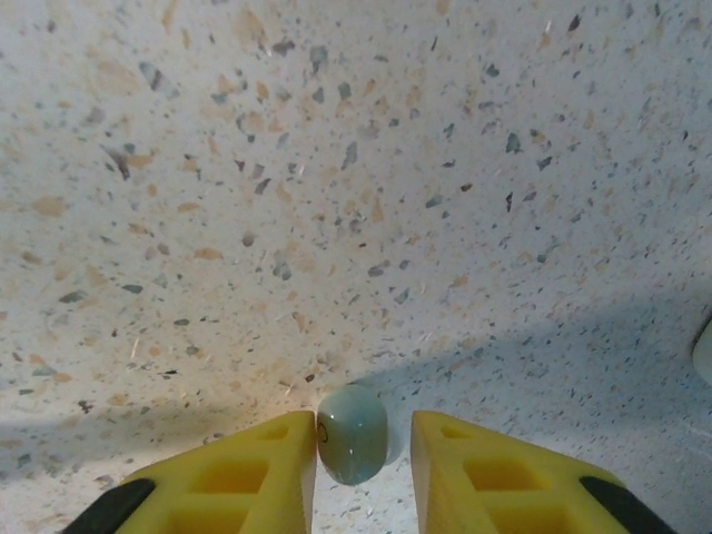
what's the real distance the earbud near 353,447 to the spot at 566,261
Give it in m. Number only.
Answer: 0.066
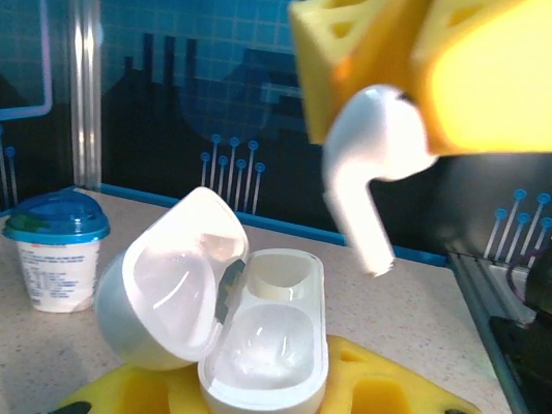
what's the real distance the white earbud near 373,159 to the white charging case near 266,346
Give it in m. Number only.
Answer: 0.035
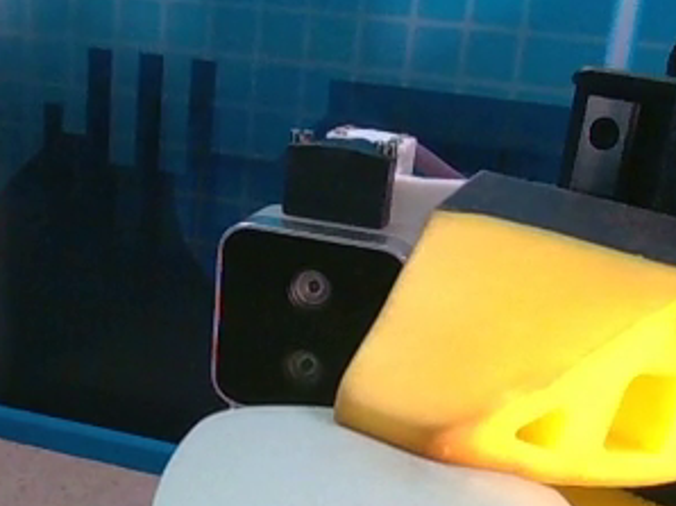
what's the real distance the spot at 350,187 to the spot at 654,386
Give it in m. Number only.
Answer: 0.100
